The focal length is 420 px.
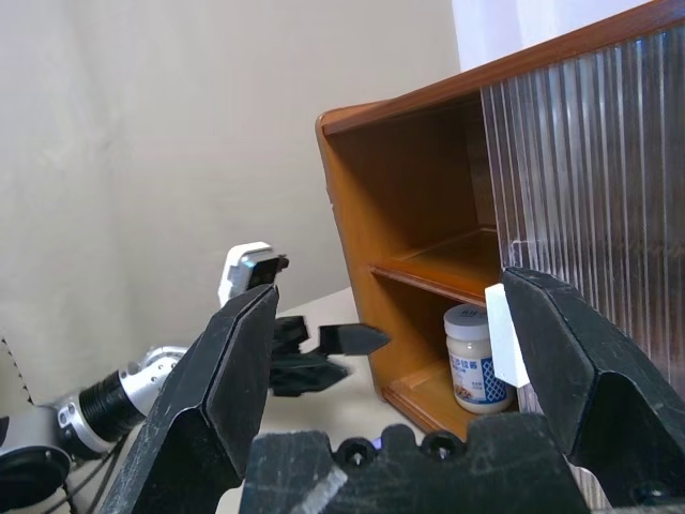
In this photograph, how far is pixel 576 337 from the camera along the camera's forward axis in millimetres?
74

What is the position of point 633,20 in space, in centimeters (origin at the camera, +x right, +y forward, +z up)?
(11.6, 16.2, 9.3)

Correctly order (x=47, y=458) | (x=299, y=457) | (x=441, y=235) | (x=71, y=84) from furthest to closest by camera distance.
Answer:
1. (x=71, y=84)
2. (x=441, y=235)
3. (x=47, y=458)
4. (x=299, y=457)

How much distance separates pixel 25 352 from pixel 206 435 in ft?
2.89

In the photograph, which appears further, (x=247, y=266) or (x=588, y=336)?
(x=247, y=266)

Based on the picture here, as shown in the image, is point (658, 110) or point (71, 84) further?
point (71, 84)

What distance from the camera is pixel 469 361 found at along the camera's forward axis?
14.77 inches

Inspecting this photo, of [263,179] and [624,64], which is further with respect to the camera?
[263,179]

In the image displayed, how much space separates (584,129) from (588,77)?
0.075ft

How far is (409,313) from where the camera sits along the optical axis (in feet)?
1.54

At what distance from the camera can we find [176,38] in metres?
0.75

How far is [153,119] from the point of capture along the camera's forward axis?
0.76 meters

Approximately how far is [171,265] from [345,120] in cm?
56.4

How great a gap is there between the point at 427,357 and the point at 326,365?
0.594 ft

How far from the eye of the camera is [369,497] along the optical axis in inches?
2.21

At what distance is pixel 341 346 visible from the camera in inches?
14.71

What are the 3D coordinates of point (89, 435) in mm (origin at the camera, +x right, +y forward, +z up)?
(-214, 356, -154)

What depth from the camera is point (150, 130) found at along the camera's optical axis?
2.507 ft

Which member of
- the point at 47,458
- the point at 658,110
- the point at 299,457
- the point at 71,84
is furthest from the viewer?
the point at 71,84

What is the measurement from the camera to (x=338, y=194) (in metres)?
0.42

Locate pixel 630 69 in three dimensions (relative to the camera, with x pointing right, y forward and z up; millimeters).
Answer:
(123, 172, 79)

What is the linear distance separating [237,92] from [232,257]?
0.56 m

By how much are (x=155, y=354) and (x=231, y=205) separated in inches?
19.32
